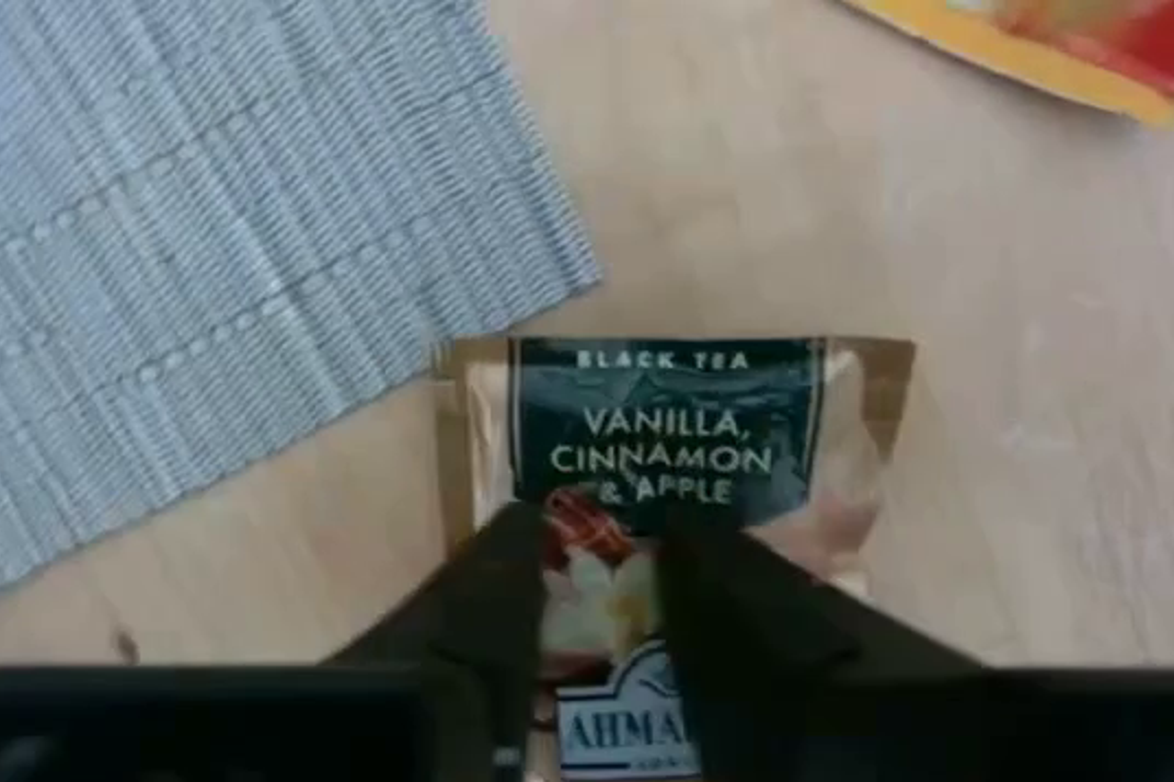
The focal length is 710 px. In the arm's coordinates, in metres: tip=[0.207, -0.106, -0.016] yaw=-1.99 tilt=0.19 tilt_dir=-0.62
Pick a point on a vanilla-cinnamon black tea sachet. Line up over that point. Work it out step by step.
Vanilla-cinnamon black tea sachet: at (686, 493)
Spot straight below the gripper: (596, 520)
Error right in the picture ≈ 0.009 m
Error up in the picture ≈ 0.010 m
Picture right, in the arm's axes = (cos(yaw), sin(yaw)) = (cos(-1.99), sin(-1.99)) = (-0.407, -0.913)
Picture up, in the arm's axes = (-sin(yaw), cos(yaw)) = (0.913, -0.407)
Move = error right · picture right + error up · picture up = 0.009 · (-0.407, -0.913) + 0.010 · (0.913, -0.407) = (0.005, -0.012) m
Goal = tip + move = (0.207, -0.106) + (0.005, -0.012) = (0.212, -0.118) m
Length of the move = √(0.005² + (-0.012)²) = 0.013 m
Already lined up (within 0.02 m)? 0.013 < 0.02, so yes
